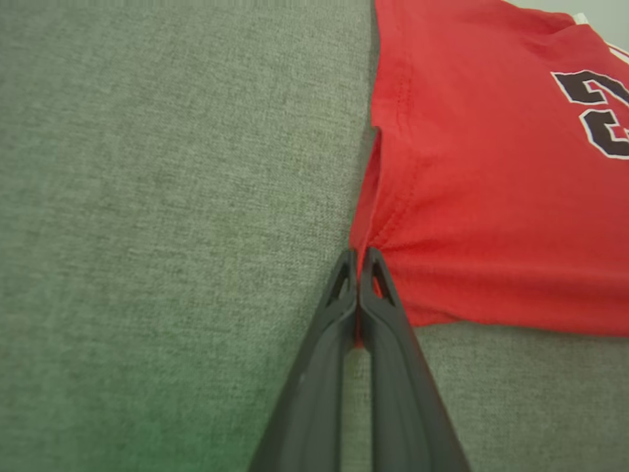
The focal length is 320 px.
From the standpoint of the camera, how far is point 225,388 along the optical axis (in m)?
0.09

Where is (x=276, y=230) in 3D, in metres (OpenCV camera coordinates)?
(-0.012, -0.002, 0.106)

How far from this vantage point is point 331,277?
0.296 ft

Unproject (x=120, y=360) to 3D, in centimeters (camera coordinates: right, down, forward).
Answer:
(-4.9, 3.2, 8.6)

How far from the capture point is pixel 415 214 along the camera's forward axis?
0.12 meters

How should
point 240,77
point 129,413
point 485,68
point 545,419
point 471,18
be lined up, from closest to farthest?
point 129,413 < point 545,419 < point 240,77 < point 485,68 < point 471,18

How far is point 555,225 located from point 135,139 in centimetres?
16.7

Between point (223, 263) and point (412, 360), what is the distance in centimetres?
6.1

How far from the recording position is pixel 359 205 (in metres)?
0.12

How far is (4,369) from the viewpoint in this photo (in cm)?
7.9

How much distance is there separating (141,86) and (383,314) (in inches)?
4.53

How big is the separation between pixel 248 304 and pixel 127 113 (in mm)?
77

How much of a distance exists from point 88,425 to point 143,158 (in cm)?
7.5

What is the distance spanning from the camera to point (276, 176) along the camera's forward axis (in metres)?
0.11

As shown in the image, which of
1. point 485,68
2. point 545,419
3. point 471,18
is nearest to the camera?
point 545,419

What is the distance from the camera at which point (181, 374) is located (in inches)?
3.44

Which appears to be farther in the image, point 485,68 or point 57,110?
point 485,68

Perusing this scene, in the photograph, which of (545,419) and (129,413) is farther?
(545,419)

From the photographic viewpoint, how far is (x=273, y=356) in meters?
0.09

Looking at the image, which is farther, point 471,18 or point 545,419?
point 471,18

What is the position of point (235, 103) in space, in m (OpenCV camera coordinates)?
(-0.030, -0.050, 0.124)

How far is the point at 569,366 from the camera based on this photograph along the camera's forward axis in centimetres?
11.3

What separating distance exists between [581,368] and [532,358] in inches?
0.97
